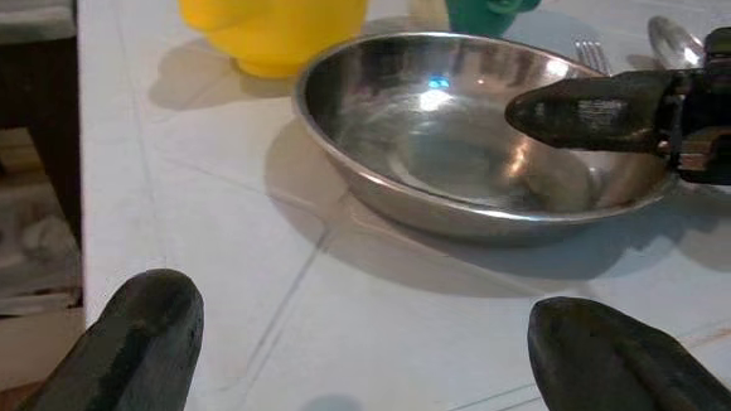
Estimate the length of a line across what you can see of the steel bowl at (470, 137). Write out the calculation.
Actual size ≈ 14.9 cm
Opposite edges: (295, 105), (670, 174)
Size in pixels = √((670 − 295)² + (174 − 105)²) = 381 px
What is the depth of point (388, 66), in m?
0.260
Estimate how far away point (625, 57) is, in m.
0.326
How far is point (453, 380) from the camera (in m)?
0.151
